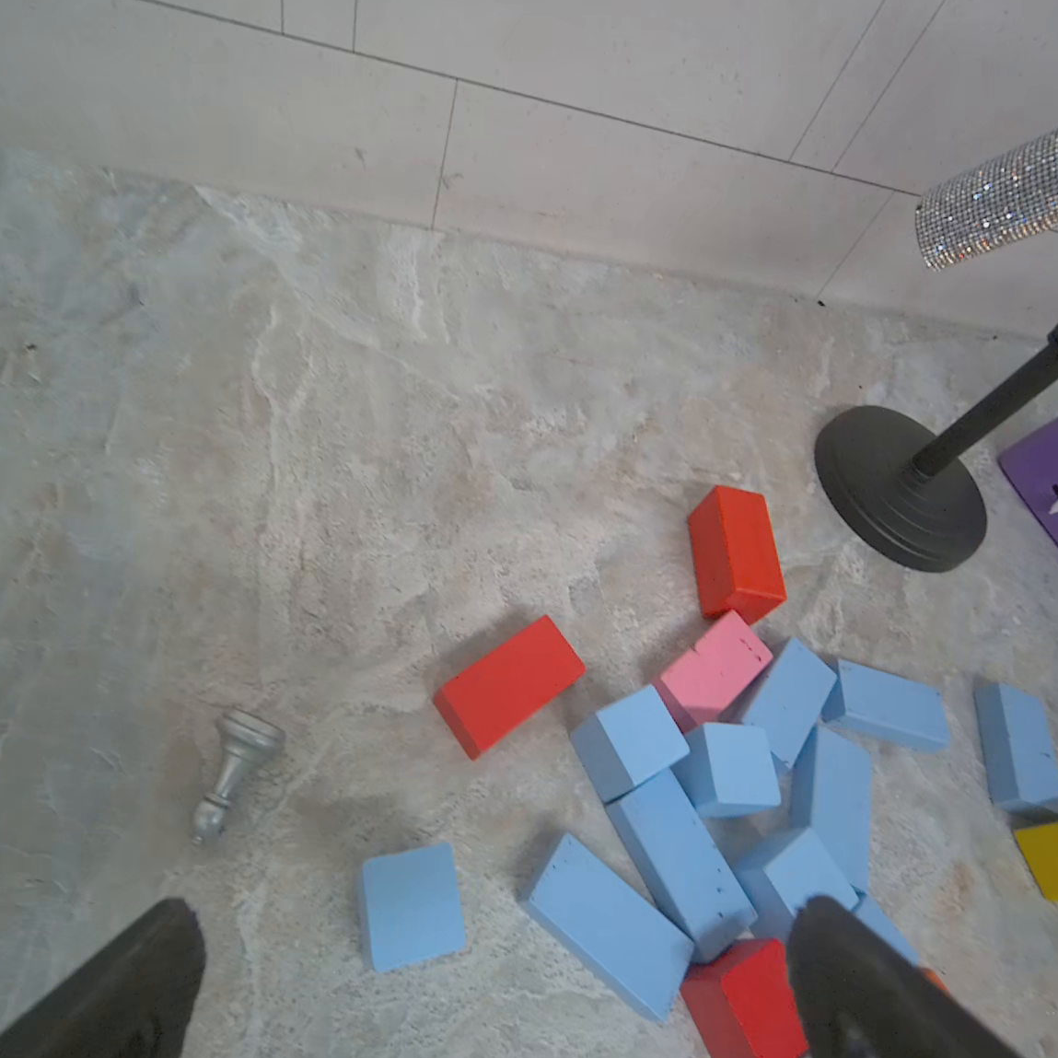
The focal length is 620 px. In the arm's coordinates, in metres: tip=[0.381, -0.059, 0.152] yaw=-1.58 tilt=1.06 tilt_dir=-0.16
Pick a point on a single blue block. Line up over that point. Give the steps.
Single blue block: at (410, 906)
Going straight down, the gripper lands at: (404, 952)
Error right in the image ≈ 0.001 m
Error up in the image ≈ 0.011 m
Image right, in the arm's axes = (cos(yaw), sin(yaw)) = (cos(-1.58), sin(-1.58)) = (-0.009, -1.000)
Image up, in the arm's axes = (-sin(yaw), cos(yaw)) = (1.000, -0.009)
Move = error right × image right + error up × image up = 0.001 × (-0.009, -1.000) + 0.011 × (1.000, -0.009) = (0.011, -0.001) m
Target = tip + move = (0.381, -0.059) + (0.011, -0.001) = (0.392, -0.060) m
Distance to move = √(0.011² + (-0.001)²) = 0.011 m
Already lined up (within 0.02 m)? 0.011 < 0.02, so yes
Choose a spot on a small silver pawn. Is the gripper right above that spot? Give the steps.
Small silver pawn: at (235, 773)
Going straight down, the gripper lands at: (404, 952)
Error right in the image ≈ -0.058 m
Error up in the image ≈ 0.048 m
Image right, in the arm's axes = (cos(yaw), sin(yaw)) = (cos(-1.58), sin(-1.58)) = (-0.009, -1.000)
Image up, in the arm's axes = (-sin(yaw), cos(yaw)) = (1.000, -0.009)
Move = error right × image right + error up × image up = -0.058 × (-0.009, -1.000) + 0.048 × (1.000, -0.009) = (0.049, 0.058) m
Target = tip + move = (0.381, -0.059) + (0.049, 0.058) = (0.430, -0.001) m
Distance to move = √(0.049² + 0.058²) = 0.076 m
Lined up (within 0.02 m)? 0.076 ≥ 0.02, so no
